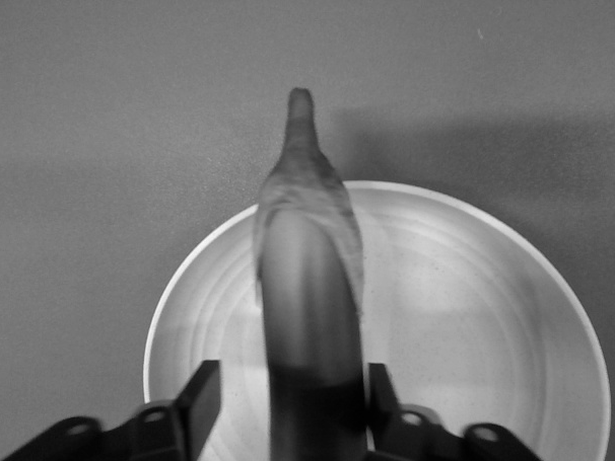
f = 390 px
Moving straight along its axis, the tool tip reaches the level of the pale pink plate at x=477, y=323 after 9 millimetres.
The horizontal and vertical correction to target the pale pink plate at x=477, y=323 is 80 millimetres right and 28 millimetres up.
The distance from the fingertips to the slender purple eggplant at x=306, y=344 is 54 millimetres.
